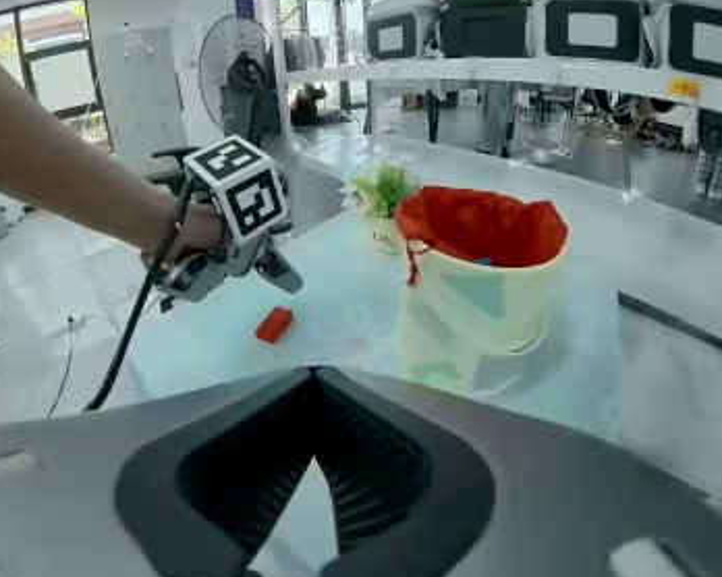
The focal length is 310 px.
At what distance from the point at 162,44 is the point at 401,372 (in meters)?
4.252

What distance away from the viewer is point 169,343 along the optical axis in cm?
42.7

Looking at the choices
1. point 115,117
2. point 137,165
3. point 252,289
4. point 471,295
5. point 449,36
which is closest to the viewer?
point 471,295

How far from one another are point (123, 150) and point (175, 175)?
3113 millimetres

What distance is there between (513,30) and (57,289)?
8.653 feet

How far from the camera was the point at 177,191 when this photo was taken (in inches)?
37.34

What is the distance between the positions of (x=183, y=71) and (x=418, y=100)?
300.7cm

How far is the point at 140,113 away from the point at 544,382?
165.40 inches

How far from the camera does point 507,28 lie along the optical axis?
2.022 ft

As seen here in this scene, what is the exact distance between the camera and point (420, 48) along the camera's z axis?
789 mm

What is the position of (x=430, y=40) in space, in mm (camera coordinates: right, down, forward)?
(242, -754, 774)

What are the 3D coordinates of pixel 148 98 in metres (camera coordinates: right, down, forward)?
(-2.488, -2.128, 2.682)

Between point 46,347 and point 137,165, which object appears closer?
point 46,347

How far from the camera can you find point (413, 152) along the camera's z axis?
1.282 meters

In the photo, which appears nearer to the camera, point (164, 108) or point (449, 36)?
point (449, 36)

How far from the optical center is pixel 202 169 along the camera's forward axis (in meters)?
0.245

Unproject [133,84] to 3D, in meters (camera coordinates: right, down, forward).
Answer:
(-2.611, -2.244, 2.501)

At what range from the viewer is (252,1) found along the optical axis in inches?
114.19

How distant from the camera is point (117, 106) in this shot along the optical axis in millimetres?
2521

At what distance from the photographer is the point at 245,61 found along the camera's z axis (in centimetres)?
93.7

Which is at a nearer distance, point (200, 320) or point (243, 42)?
point (200, 320)

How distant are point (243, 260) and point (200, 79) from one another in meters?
4.123

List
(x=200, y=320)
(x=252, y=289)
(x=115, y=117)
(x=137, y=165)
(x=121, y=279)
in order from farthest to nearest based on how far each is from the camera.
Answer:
(x=137, y=165) > (x=115, y=117) > (x=121, y=279) > (x=252, y=289) > (x=200, y=320)
